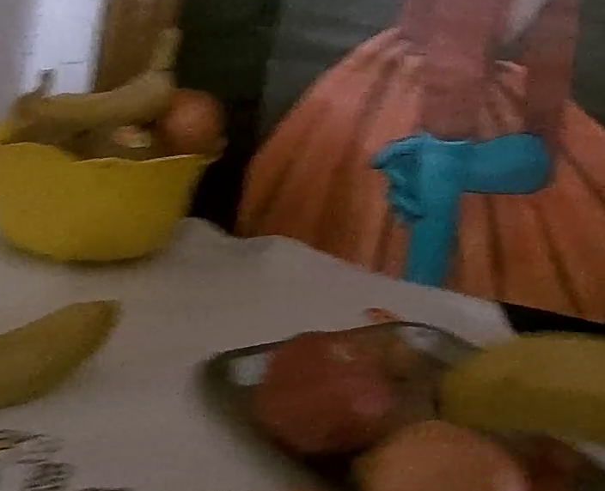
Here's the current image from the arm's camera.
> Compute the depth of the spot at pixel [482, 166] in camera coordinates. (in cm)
88.2 centimetres
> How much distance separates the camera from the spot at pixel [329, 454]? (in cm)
28.5 centimetres
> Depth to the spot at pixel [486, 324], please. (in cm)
56.9 centimetres
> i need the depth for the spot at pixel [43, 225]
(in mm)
469 millimetres
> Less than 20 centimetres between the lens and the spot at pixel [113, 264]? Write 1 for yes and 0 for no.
0
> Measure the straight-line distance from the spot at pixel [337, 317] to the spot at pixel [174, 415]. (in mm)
210 millimetres
